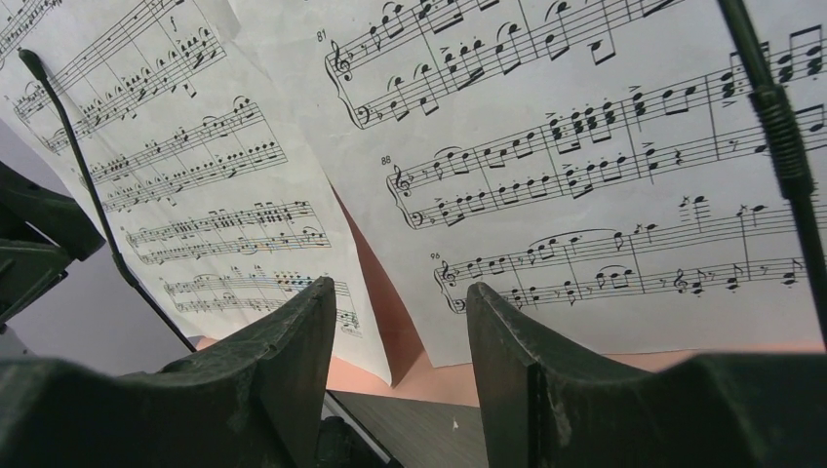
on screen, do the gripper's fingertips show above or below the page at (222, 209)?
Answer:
below
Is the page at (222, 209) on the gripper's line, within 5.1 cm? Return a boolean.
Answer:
false
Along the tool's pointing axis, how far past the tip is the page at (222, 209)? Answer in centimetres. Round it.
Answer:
about 6 cm
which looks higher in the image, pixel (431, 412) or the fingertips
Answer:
the fingertips
